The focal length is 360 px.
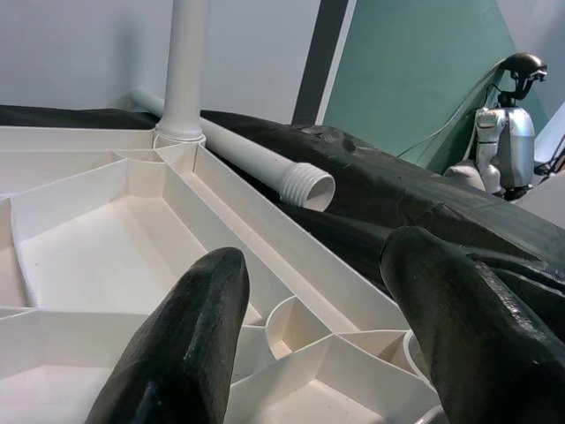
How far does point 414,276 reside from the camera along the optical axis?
0.276 ft

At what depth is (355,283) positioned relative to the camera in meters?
0.252

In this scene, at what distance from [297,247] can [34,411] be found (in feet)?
0.616

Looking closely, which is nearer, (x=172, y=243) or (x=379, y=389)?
(x=379, y=389)

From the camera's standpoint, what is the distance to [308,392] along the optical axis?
187 mm

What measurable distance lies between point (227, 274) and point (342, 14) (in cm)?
89.2

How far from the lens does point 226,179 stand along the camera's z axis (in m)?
0.361

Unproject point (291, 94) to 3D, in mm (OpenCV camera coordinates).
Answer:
(13, -276, 843)

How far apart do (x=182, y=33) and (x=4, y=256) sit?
269 mm

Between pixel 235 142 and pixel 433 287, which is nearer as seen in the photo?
pixel 433 287

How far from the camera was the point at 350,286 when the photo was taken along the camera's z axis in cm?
25.4

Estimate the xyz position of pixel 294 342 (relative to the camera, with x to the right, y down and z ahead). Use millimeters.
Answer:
(5, 76, 209)

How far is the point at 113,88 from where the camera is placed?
1.849 ft

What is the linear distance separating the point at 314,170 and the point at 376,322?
0.654ft

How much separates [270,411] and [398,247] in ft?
0.400

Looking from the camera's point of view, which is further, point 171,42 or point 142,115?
point 142,115

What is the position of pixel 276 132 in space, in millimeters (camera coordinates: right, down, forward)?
(-16, -133, 597)

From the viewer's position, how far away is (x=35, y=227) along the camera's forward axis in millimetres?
241

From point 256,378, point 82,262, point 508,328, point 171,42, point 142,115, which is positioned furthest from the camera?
point 142,115

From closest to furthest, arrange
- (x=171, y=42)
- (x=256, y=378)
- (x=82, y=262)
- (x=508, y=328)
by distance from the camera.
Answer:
1. (x=508, y=328)
2. (x=256, y=378)
3. (x=82, y=262)
4. (x=171, y=42)

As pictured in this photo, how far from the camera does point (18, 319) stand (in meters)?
0.160

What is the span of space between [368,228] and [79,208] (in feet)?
0.852

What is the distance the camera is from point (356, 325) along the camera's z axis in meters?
0.245
